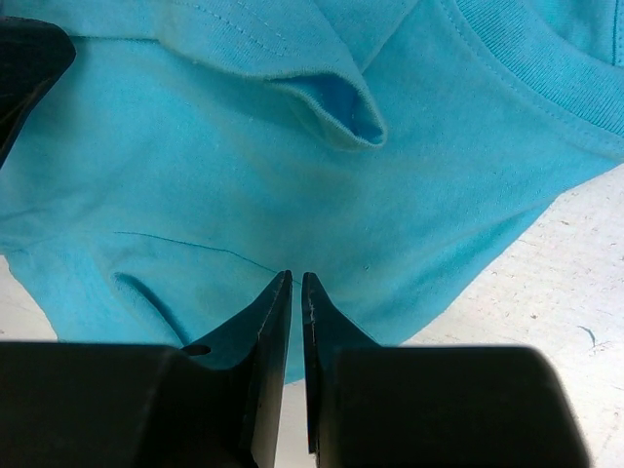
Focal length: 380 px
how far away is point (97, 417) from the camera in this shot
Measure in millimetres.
Roughly 31 millimetres from the viewpoint.
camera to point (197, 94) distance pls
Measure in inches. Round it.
Close to 6 inches.
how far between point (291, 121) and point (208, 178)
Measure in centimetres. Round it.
Straight line: 4 centimetres.
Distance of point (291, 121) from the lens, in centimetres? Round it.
It's roughly 14 centimetres from the lens.
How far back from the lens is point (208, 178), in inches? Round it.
That's 6 inches.
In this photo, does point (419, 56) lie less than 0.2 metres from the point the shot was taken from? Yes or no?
yes
